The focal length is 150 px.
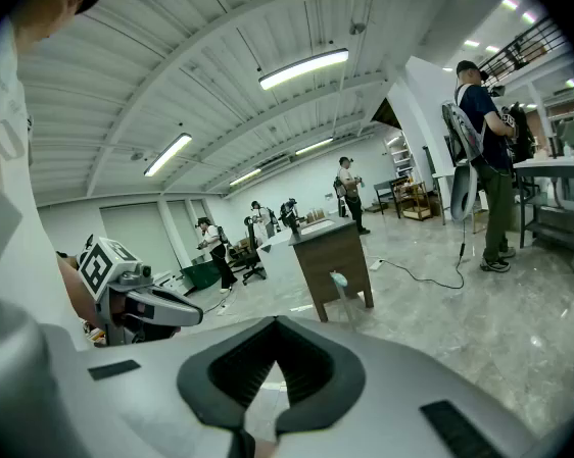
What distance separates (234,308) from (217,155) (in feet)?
11.025

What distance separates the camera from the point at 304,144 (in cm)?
453.1

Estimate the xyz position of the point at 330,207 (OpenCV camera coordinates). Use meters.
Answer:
(1.413, -0.703, 4.965)

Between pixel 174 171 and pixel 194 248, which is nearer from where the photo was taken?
pixel 174 171

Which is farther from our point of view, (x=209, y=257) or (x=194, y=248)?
(x=209, y=257)

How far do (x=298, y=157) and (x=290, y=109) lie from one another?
7.641 ft

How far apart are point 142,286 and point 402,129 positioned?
4.229 m

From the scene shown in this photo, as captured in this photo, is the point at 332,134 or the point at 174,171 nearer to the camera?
the point at 174,171

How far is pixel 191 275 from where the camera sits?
319.8 centimetres

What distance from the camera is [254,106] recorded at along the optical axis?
232.0cm

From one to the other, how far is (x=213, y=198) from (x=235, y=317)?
4.332 m

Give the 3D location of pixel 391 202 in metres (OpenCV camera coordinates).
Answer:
(2.684, -0.709, 3.580)

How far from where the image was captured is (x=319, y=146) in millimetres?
4712

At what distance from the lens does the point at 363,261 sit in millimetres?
1059

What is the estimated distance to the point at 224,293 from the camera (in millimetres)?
2620

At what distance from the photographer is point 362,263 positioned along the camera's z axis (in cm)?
106.2

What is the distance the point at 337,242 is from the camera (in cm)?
104.8

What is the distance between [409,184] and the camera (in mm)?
2553

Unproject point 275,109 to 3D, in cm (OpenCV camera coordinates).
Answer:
(-19.4, -223.4, 251.6)

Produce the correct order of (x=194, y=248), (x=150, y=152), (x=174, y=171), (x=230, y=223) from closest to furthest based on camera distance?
(x=150, y=152)
(x=174, y=171)
(x=194, y=248)
(x=230, y=223)

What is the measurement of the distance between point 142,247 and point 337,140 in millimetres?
6218

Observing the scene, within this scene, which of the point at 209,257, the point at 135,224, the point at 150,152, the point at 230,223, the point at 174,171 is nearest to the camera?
the point at 150,152

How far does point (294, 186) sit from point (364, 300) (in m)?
4.241
